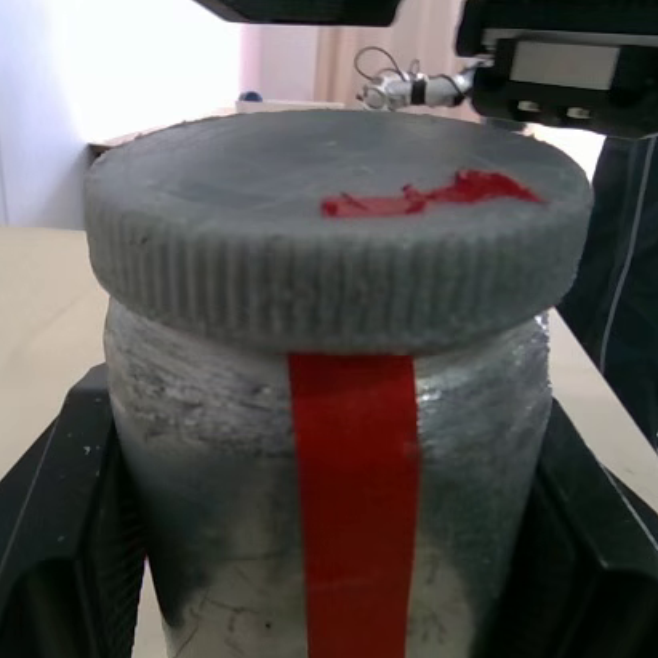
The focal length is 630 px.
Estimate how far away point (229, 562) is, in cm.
6.4
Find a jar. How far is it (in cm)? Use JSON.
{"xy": [338, 476], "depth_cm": 5.7}
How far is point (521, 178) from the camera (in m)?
0.06
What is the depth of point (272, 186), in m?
0.06
